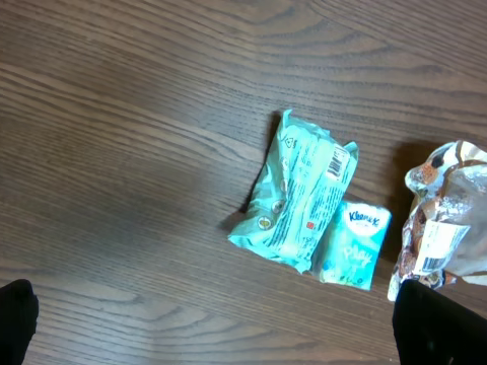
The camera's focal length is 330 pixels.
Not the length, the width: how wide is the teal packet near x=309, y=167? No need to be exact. I'd say 7 centimeters.
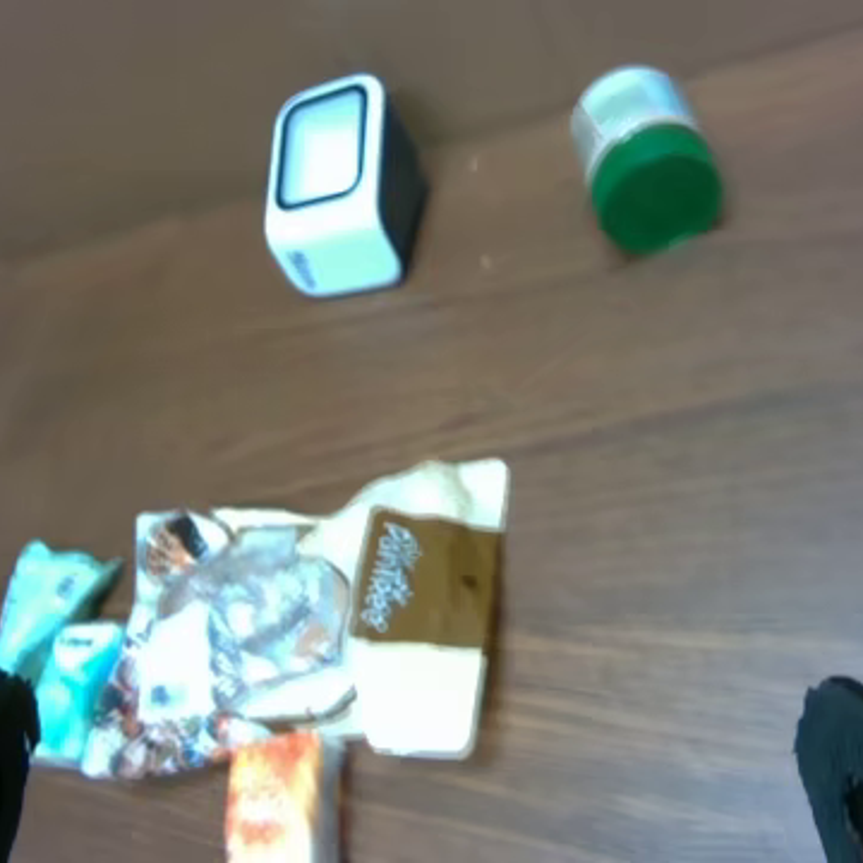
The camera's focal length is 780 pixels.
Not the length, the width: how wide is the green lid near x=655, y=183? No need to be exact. I'd say 6 centimeters.
